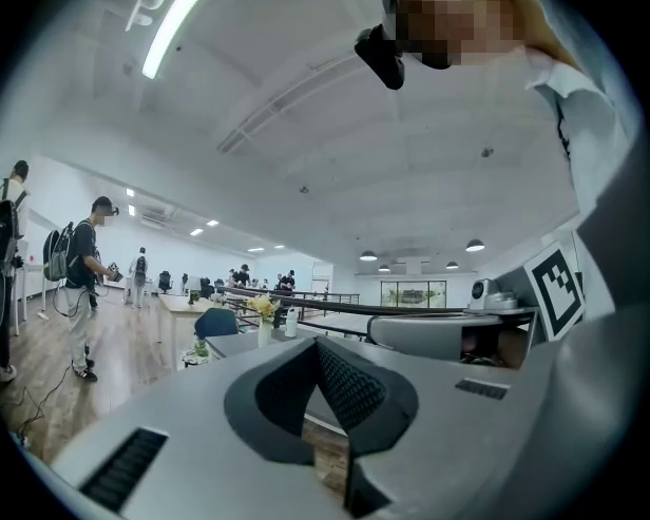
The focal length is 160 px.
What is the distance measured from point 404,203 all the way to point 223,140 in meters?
4.344

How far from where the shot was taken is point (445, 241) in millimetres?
5467

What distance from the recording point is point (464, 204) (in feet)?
11.146

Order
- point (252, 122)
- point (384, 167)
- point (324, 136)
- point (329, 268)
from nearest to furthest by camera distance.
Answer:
1. point (252, 122)
2. point (324, 136)
3. point (384, 167)
4. point (329, 268)

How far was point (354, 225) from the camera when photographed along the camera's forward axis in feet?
17.666

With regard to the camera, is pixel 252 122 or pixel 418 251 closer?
pixel 252 122

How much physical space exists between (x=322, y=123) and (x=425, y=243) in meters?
5.789

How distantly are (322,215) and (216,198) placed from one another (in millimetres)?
3211

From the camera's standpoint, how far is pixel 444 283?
19.139 feet

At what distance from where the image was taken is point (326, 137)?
2.361 meters

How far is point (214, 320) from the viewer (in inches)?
53.14

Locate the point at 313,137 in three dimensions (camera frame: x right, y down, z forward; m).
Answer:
(-0.181, -2.141, 2.359)

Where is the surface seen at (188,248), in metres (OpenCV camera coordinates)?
(-5.633, -0.460, 5.324)

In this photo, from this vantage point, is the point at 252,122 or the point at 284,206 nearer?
the point at 252,122

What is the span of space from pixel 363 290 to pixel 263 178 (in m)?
5.778

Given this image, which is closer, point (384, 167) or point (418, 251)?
point (384, 167)

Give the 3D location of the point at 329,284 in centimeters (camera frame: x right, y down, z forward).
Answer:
(17.5, 88.9, 576.4)

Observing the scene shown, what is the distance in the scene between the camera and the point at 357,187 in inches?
142.95

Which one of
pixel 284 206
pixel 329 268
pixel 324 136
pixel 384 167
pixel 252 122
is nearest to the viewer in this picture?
pixel 252 122

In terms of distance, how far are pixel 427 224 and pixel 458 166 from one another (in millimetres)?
2421

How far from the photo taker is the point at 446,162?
2.445 metres

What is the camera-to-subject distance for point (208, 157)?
2056 mm

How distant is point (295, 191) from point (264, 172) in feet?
3.349
